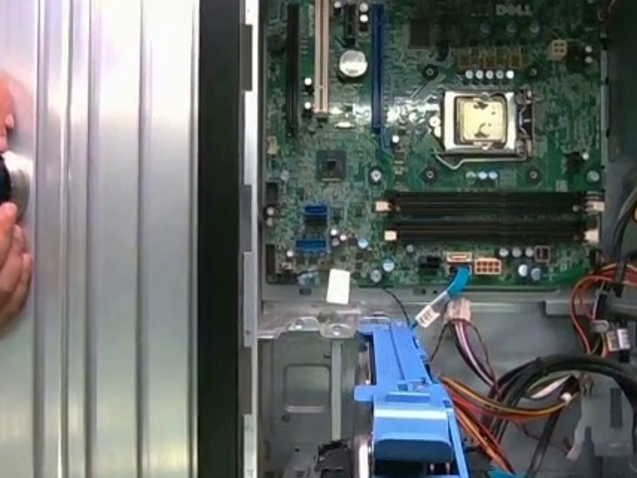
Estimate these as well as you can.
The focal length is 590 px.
Find the distance between point (232, 398) and the camera. Measure in cm. Leave out the unit.
Answer:
27.1
I need to know: is point (424, 320) over 20 cm from the camera? Return a boolean.
Answer:
True
how far away is point (311, 146) from the camera in this shot
Measure in cm. Leave out the unit.
Answer:
43.3
Can you estimate how far point (311, 146) is from point (424, 320), in cm? Leave out the unit.
Answer:
15.2
For this image, determine the depth of point (542, 286). Measure in cm. Leave out the unit.
Answer:
41.7
